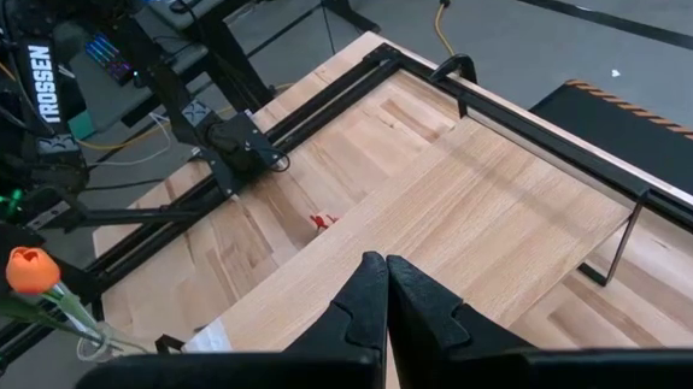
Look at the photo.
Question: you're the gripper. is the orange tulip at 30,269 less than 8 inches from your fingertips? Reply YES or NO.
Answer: NO

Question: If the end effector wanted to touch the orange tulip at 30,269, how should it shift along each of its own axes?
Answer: left 11.3 inches, down 4.5 inches, forward 7.5 inches

